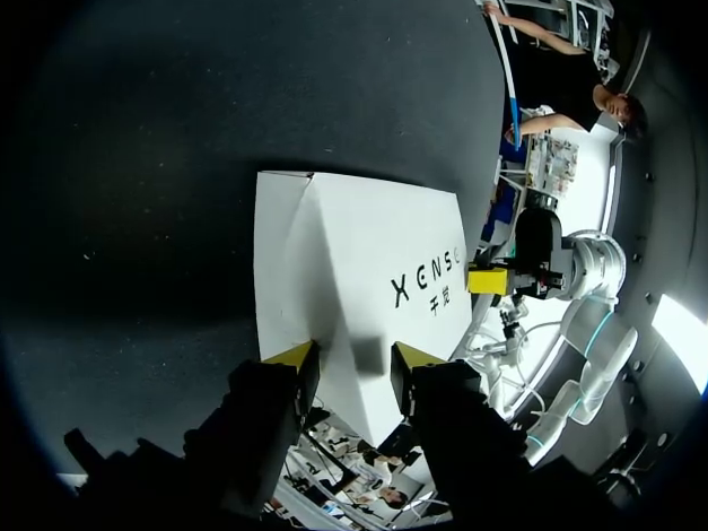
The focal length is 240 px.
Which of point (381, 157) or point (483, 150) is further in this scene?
point (483, 150)

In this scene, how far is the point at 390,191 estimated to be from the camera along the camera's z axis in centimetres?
13.3

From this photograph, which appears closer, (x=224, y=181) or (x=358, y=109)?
(x=224, y=181)

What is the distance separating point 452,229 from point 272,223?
6.43 inches

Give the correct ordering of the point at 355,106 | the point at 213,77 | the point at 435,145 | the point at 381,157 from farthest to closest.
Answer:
1. the point at 435,145
2. the point at 381,157
3. the point at 355,106
4. the point at 213,77

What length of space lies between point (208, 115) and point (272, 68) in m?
0.043

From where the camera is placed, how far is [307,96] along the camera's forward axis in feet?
0.359

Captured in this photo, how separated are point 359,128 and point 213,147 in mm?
101

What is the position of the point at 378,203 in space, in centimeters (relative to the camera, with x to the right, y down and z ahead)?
(1.3, -3.3, 12.5)

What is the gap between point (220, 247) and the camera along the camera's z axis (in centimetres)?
10.9

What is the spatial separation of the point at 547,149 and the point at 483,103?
461.5 cm

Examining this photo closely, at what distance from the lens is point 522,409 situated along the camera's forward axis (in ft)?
11.334

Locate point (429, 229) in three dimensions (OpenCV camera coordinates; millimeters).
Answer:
(56, -26, 170)

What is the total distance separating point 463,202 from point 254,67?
381 millimetres

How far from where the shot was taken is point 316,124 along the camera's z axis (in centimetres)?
12.3

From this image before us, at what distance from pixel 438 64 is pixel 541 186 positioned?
4692 millimetres

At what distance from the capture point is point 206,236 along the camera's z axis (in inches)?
3.98

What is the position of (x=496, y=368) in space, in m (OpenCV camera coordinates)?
(0.853, 0.632, 1.156)

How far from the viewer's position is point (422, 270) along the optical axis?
15.8 centimetres

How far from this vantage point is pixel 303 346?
0.106m

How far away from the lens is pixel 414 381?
0.078 m

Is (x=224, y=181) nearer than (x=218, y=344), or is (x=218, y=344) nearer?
(x=224, y=181)

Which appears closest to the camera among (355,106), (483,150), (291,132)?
(291,132)
